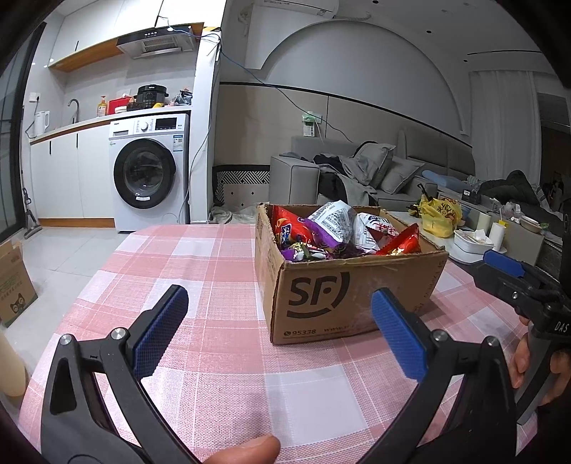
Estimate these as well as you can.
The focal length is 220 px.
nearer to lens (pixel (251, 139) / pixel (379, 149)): pixel (379, 149)
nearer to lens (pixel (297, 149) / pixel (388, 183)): pixel (388, 183)
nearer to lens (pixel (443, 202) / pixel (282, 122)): pixel (443, 202)
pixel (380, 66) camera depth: 252 centimetres
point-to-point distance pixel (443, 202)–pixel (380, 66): 279 centimetres
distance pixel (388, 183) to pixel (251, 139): 175 centimetres
